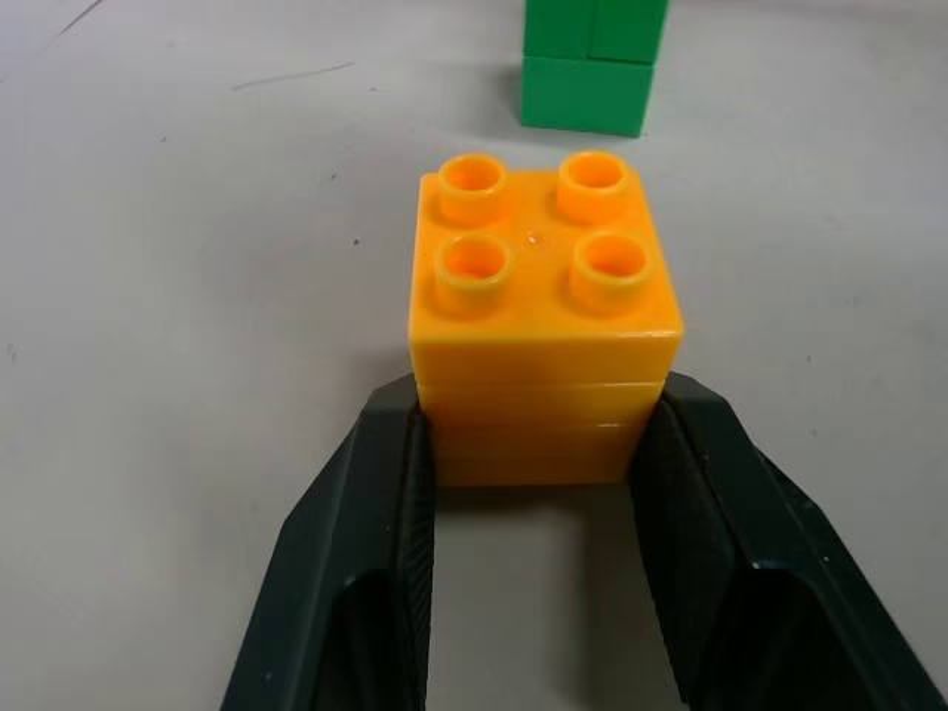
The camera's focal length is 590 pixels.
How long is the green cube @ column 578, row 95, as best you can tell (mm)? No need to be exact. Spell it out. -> Thirty millimetres
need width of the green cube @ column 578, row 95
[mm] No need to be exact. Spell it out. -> Seventeen millimetres
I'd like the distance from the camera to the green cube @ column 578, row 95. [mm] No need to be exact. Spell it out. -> One hundred forty-four millimetres
